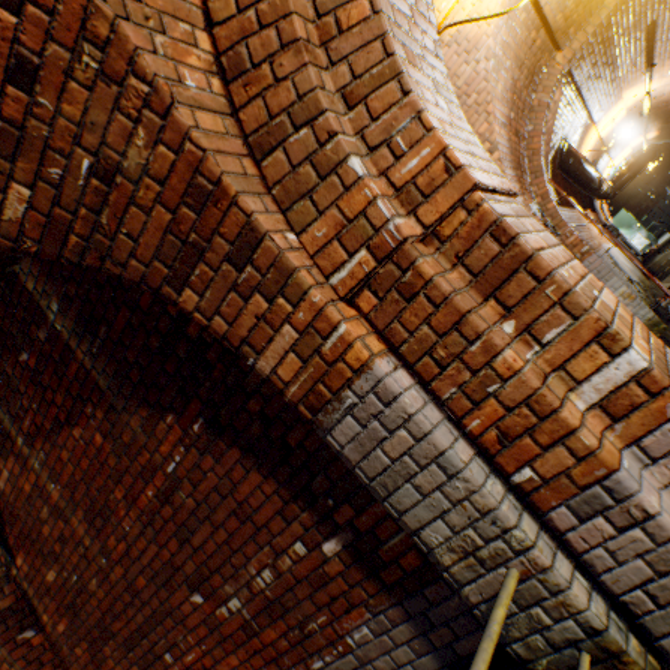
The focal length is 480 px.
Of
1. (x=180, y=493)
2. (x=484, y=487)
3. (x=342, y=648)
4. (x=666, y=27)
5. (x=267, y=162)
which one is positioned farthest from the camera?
(x=666, y=27)

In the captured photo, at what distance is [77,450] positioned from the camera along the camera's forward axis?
12.1 ft

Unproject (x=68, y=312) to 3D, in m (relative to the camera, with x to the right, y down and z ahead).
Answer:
(-1.77, -0.15, 3.37)

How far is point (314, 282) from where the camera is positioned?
197cm

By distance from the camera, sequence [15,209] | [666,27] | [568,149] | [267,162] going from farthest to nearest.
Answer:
[568,149] → [666,27] → [15,209] → [267,162]

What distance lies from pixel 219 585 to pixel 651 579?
2.51 metres

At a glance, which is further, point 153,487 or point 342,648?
point 153,487

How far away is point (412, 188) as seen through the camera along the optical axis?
6.21ft

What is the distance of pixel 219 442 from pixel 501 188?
203 centimetres

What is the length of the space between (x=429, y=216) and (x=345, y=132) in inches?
18.8

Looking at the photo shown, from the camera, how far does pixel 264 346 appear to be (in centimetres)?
215

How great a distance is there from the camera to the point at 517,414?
1723 mm

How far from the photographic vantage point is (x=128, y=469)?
11.1ft

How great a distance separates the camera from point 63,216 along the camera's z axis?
2243mm

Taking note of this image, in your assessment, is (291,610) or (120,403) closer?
(291,610)

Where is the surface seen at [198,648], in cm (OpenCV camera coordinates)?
(-94, 220, 339)

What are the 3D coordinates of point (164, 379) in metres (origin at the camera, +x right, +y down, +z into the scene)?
(-1.01, 0.27, 2.97)

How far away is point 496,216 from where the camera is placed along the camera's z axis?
1.78m

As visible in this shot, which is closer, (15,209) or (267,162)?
(267,162)

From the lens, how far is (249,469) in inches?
107

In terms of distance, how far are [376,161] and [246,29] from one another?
745mm

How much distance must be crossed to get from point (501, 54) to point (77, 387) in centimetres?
556

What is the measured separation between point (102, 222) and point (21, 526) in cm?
365
